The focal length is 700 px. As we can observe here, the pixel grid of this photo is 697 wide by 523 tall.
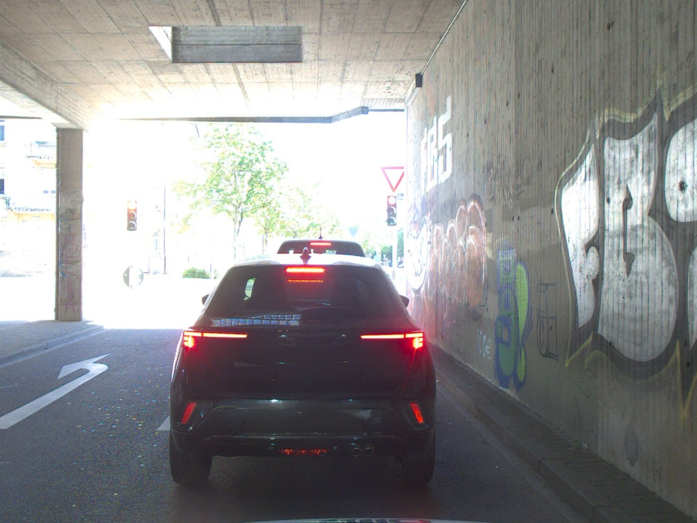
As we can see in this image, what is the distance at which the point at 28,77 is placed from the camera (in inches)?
478

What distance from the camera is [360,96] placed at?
15.4 meters

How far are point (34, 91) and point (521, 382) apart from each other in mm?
9873

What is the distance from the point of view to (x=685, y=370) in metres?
4.22

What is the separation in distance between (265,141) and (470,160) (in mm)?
46196

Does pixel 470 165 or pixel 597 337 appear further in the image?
pixel 470 165

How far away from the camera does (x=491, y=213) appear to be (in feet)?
28.2

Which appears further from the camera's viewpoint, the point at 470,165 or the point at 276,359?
the point at 470,165

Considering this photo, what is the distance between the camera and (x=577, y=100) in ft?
19.3

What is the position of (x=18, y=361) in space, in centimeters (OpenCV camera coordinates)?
(-471, 136, 998)

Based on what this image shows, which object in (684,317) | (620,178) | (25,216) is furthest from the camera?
(25,216)

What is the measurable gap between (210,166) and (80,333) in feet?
156

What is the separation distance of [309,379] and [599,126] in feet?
9.80

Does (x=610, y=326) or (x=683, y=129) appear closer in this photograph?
(x=683, y=129)

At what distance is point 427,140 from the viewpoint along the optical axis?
1323 cm

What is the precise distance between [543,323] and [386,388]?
2.97m

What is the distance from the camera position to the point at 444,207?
37.9 feet

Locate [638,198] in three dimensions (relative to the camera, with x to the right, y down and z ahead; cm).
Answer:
(196, -41, 479)

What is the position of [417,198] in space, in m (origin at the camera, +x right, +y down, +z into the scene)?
(1.42, -1.23, 14.40)

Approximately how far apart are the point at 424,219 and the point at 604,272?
8.33 m

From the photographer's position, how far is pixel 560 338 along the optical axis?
247 inches

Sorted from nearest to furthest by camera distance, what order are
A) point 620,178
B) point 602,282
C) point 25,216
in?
point 620,178
point 602,282
point 25,216

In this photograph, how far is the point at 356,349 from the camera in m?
4.34
